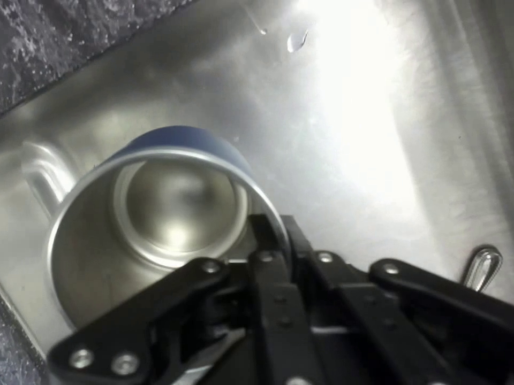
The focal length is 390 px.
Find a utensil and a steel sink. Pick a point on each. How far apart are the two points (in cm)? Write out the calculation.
Utensil: at (483, 267), depth ~ 35.7 cm
Steel sink: at (345, 213), depth ~ 36.6 cm
Gap across the image ~ 13.1 cm
Depth gap = 36.6 - 35.7 = 0.9 cm
Total distance = sqrt(gap across the image**2 + depth gap**2) = sqrt(13.1**2 + 0.9**2) = 13.1 cm
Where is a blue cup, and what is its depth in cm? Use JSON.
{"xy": [168, 213], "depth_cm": 22.2}
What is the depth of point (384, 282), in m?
0.117
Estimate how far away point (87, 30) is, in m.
0.222
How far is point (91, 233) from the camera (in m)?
0.189
